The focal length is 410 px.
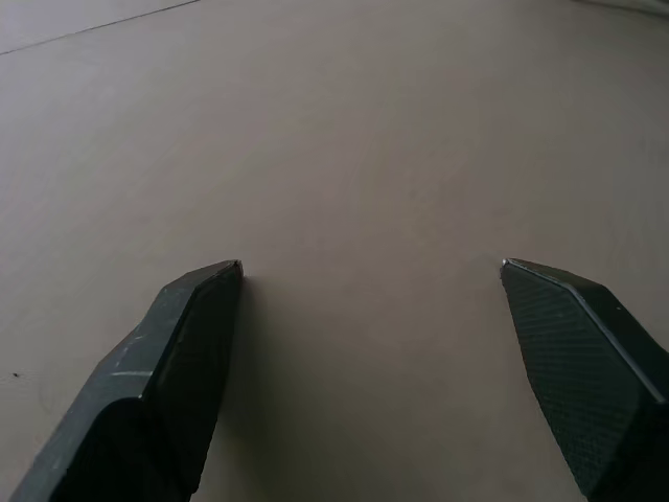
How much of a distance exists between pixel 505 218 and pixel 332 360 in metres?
0.06

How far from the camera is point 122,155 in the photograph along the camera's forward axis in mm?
129

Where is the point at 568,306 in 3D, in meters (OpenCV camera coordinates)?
(0.041, 0.010, 0.072)

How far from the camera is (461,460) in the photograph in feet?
0.26

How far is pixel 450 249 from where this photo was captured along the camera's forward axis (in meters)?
0.11

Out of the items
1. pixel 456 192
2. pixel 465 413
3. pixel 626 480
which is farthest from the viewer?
pixel 456 192

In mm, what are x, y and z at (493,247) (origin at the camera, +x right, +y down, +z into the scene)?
(42, -1, 109)

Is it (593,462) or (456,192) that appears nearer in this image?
(593,462)

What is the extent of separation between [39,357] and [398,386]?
7.9 cm

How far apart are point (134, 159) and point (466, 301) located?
106mm

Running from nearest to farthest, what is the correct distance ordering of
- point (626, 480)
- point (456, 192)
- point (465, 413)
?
point (626, 480) → point (465, 413) → point (456, 192)

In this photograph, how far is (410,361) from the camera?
0.09 meters

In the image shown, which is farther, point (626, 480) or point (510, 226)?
point (510, 226)

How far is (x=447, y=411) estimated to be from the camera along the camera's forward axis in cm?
8.6

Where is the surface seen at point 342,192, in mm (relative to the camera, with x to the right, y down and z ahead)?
(3, -17, 119)

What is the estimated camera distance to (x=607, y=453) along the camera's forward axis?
62 millimetres

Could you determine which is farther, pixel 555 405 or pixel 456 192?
pixel 456 192

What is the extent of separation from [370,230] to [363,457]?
0.183 ft

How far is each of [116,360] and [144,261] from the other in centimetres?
5.1

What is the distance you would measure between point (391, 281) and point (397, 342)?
0.02m

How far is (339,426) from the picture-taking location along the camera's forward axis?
8.3 centimetres

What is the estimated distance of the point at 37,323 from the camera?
0.315 ft

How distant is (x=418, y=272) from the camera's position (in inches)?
4.12
